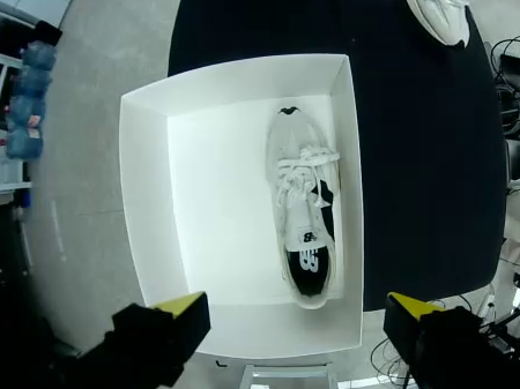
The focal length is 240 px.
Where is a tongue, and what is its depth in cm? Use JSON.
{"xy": [301, 239], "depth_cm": 31.0}
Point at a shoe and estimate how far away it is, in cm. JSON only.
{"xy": [301, 159], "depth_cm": 32.1}
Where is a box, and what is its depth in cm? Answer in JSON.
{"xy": [194, 125], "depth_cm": 38.6}
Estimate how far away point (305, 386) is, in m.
1.188
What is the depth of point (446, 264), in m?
0.414
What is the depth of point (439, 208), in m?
0.399
